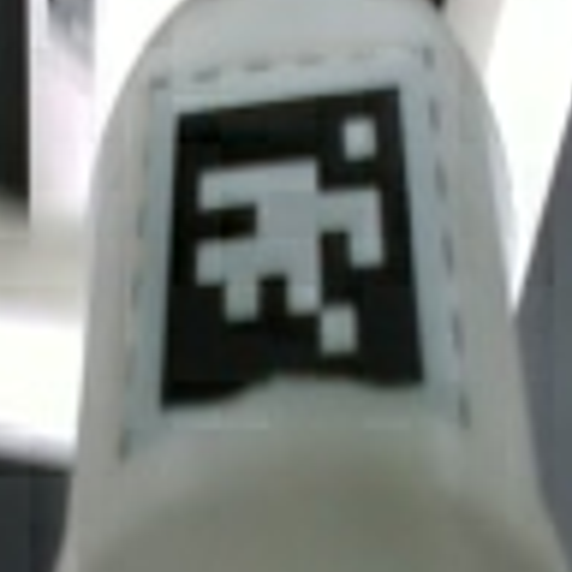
<question>Can you estimate how far the surface at <68, 199> is from the surface at <539, 384>?
[A] 290 mm
[B] 137 mm
[C] 199 mm</question>
<answer>B</answer>
<question>At what distance from the camera does the surface at <38, 449> appear?
[A] 129 mm
[B] 65 mm
[C] 501 mm
[D] 254 mm</question>
<answer>D</answer>
<question>Give the depth of the surface at <68, 199> relative to the camera.
[A] 226 mm
[B] 342 mm
[C] 98 mm
[D] 149 mm</question>
<answer>A</answer>
<question>At what distance from the camera does the surface at <50, 134> appear?
[A] 54 mm
[B] 220 mm
[C] 109 mm
[D] 27 mm</question>
<answer>B</answer>
<question>Please report the distance between the lens and the surface at <56, 175>.
[A] 118 mm
[B] 33 mm
[C] 224 mm
[D] 62 mm</question>
<answer>C</answer>
<question>Between the surface at <539, 384> and the surface at <44, 151>, which is at greater depth?
[A] the surface at <44, 151>
[B] the surface at <539, 384></question>
<answer>B</answer>
<question>Estimate how far from the lens the surface at <8, 38> is.
[A] 424 mm
[B] 114 mm
[C] 59 mm
[D] 220 mm</question>
<answer>D</answer>
